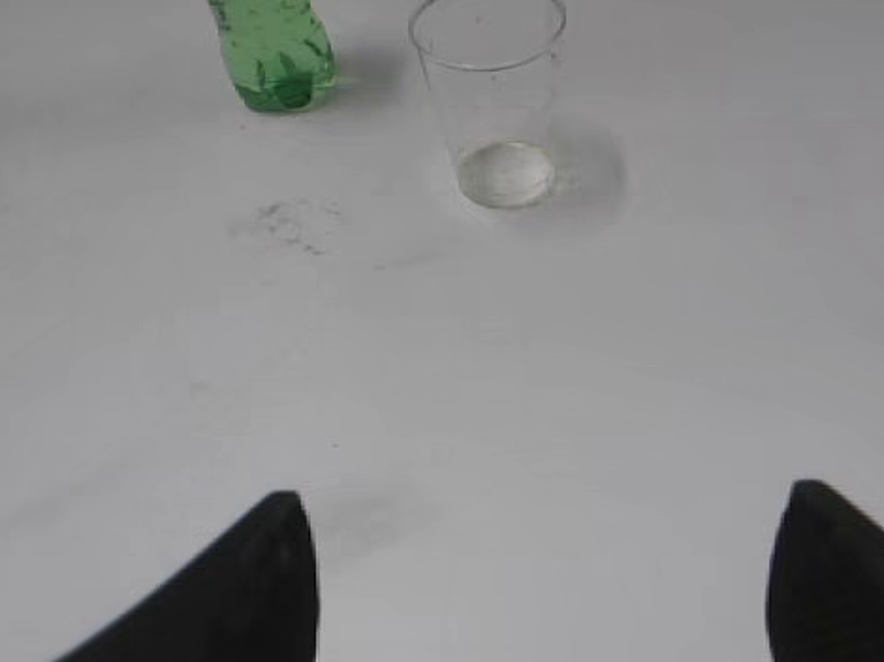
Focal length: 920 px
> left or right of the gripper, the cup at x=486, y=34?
left
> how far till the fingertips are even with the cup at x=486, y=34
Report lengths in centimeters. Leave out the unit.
39.3
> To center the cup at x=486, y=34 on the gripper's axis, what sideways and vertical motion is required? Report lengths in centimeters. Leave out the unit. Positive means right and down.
-2.2, -3.5
